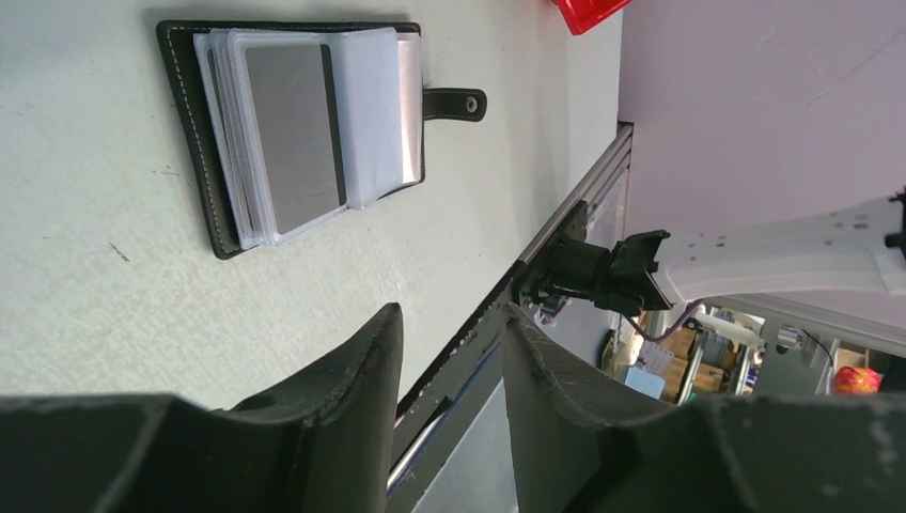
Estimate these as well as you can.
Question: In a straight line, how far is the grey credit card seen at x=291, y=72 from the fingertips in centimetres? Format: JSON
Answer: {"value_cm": 14.6}

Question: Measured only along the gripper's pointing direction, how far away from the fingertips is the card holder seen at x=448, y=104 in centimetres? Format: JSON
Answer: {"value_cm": 20.1}

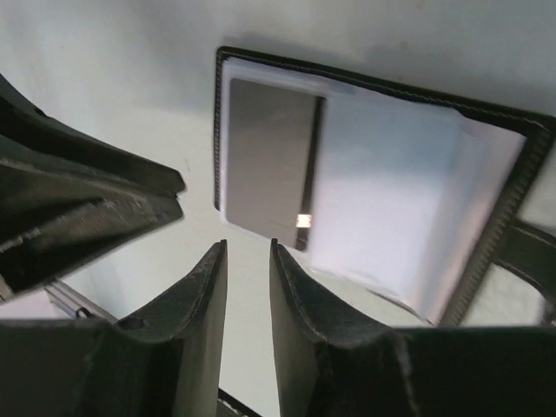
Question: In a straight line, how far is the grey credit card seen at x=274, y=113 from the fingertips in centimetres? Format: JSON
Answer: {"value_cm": 7.2}

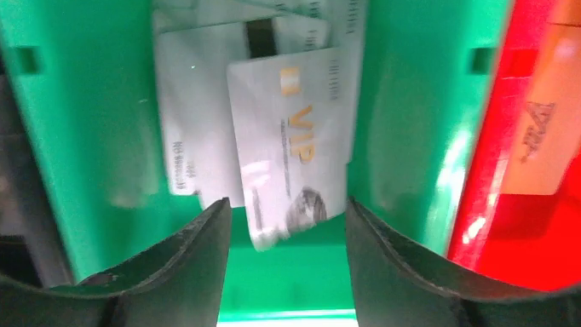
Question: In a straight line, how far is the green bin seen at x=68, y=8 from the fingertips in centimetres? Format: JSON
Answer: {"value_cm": 10.0}

